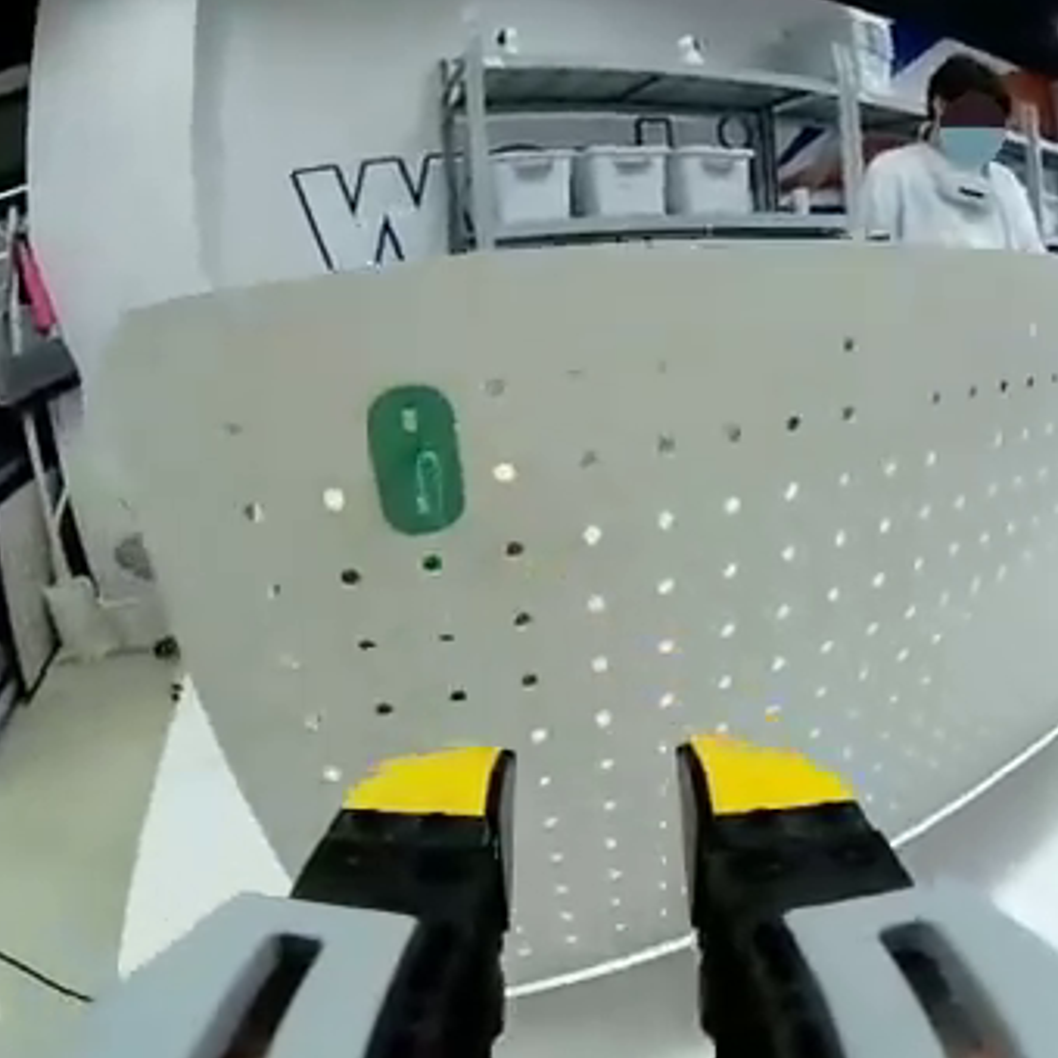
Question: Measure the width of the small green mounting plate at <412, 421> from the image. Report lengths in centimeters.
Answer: Best guess: 2.7 cm.

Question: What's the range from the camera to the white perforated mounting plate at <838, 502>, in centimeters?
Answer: Roughly 24.2 cm from the viewpoint.

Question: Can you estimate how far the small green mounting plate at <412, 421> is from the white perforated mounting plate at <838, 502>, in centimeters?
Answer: My estimate is 16.2 cm.

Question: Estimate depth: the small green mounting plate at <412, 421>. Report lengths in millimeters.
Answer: About 183 mm.

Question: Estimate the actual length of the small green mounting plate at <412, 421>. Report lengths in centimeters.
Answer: About 4.5 cm.

